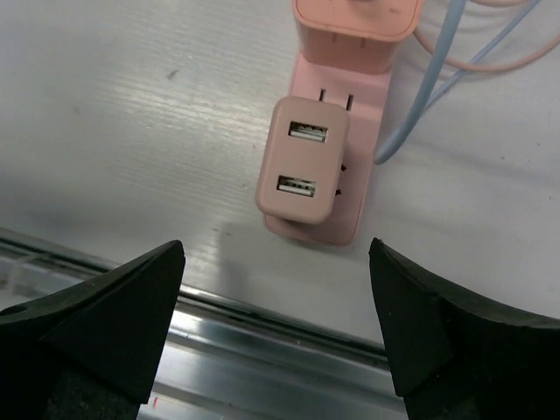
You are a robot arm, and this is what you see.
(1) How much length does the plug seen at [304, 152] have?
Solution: 3.9 cm
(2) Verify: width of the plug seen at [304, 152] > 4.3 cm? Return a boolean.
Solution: false
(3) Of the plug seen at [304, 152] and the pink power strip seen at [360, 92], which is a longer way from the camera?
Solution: the pink power strip
